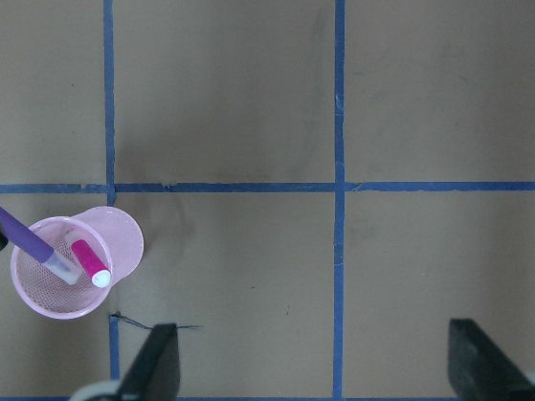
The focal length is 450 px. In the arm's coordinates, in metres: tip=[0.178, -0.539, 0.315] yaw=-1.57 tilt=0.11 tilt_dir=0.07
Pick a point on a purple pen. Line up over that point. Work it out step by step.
Purple pen: pixel (19, 233)
Going straight down, the gripper lands at: (292, 224)
Error right in the picture: about -0.220 m
Error up in the picture: about 0.012 m (measured parallel to the ground, though from here the point appears below the landing spot)
Picture right, in the arm's axes = (cos(yaw), sin(yaw)) = (cos(-1.57), sin(-1.57)) = (0.001, -1.000)
Picture up, in the arm's axes = (-sin(yaw), cos(yaw)) = (1.000, 0.001)
Move = error right * picture right + error up * picture up = -0.220 * (0.001, -1.000) + 0.012 * (1.000, 0.001) = (0.012, 0.220) m
Goal = tip + move = (0.178, -0.539) + (0.012, 0.220) = (0.190, -0.319) m
Distance to move = sqrt(0.012^2 + 0.220^2) = 0.220 m
Lined up before moving (within 0.02 m)? 0.220 >= 0.02, so no
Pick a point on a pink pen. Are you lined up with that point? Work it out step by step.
Pink pen: pixel (98, 272)
Going straight down, the gripper lands at: (292, 224)
Error right in the picture: about -0.165 m
Error up in the picture: about -0.024 m
Picture right, in the arm's axes = (cos(yaw), sin(yaw)) = (cos(-1.57), sin(-1.57)) = (0.001, -1.000)
Picture up, in the arm's axes = (-sin(yaw), cos(yaw)) = (1.000, 0.001)
Move = error right * picture right + error up * picture up = -0.165 * (0.001, -1.000) + (-0.024) * (1.000, 0.001) = (-0.024, 0.165) m
Goal = tip + move = (0.178, -0.539) + (-0.024, 0.165) = (0.154, -0.374) m
Distance to move = sqrt((-0.024)^2 + 0.165^2) = 0.167 m
Lined up (within 0.02 m)? 0.167 >= 0.02, so no
